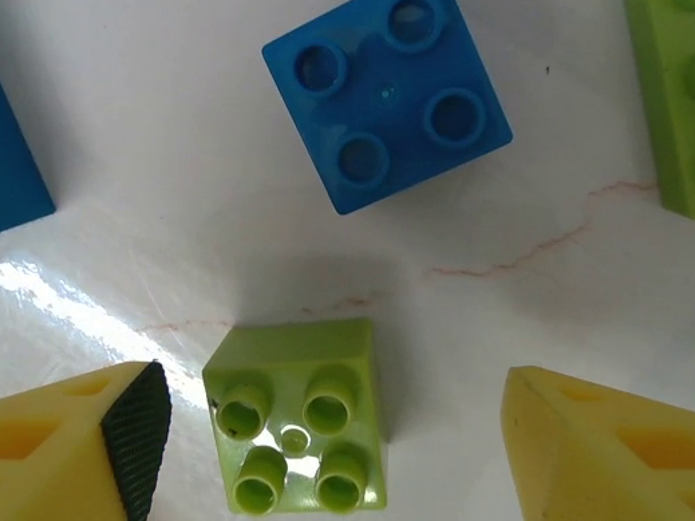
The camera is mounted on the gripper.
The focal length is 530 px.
Dragging a cursor across the photo from the right edge to the left edge, which would it pass first, the long green brick seen at <690, 39> or the blue square brick seen at <386, 86>?
Answer: the long green brick
Which way would a fan aimed from the long green brick seen at <690, 39> at the small lime green brick seen at <297, 434> push the air, left or right as seen by the camera?
Answer: left
A horizontal line sweeps up the photo from the bottom edge. Which of the blue square brick seen at <386, 86> or the small lime green brick seen at <297, 434> does it touch first?
Answer: the small lime green brick
Scanning this photo from top to bottom, which of the small lime green brick seen at <297, 434> or the long green brick seen at <690, 39> do you reach last?
Answer: the small lime green brick
